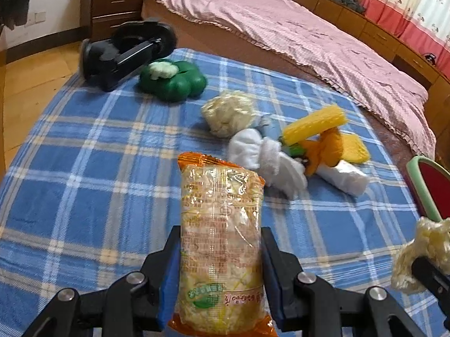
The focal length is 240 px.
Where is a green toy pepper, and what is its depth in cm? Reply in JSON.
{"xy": [189, 81], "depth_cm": 30.9}
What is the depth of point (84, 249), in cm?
16.0
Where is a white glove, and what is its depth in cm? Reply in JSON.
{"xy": [261, 155], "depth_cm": 22.9}
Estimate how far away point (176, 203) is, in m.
0.212
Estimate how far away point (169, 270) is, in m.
0.085
